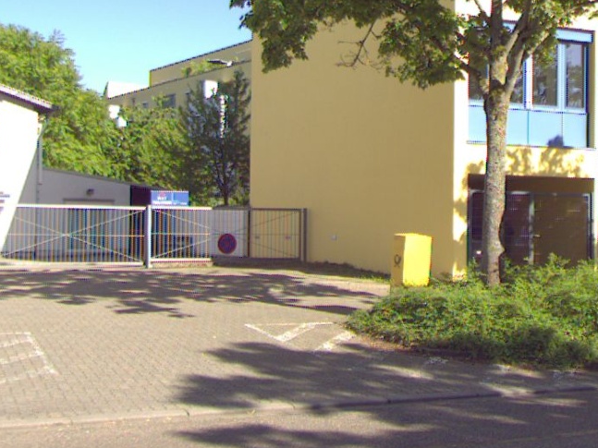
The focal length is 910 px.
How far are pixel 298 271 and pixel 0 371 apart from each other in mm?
12746

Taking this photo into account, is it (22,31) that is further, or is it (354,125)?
(22,31)

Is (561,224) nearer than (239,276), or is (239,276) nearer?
(239,276)

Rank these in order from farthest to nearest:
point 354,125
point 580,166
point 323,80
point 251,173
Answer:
point 251,173, point 323,80, point 354,125, point 580,166

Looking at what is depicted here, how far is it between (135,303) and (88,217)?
26.8 meters

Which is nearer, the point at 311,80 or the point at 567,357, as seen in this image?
the point at 567,357

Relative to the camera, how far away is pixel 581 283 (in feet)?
38.2

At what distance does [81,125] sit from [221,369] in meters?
42.9

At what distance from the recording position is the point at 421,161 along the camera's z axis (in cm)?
2152

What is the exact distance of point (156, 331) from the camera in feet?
40.3

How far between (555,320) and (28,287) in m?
10.2

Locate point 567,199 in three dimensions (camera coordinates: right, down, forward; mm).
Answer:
(6765, -581, 22616)

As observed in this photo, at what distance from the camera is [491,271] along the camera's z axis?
12.9 metres

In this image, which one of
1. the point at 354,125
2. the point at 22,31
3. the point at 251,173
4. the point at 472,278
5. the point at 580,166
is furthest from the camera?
the point at 22,31

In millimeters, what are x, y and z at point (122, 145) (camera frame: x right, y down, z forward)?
(-10662, -4559, 55403)

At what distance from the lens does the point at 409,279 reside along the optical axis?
14281 mm

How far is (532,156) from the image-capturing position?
21.2 metres

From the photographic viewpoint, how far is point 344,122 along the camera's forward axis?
25498 millimetres

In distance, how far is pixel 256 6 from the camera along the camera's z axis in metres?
13.4

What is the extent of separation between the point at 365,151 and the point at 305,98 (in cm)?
454

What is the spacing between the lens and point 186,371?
9.66 metres

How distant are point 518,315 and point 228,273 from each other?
10.7 meters

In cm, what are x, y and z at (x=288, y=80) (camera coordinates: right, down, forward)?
(-31, -447, 2943)
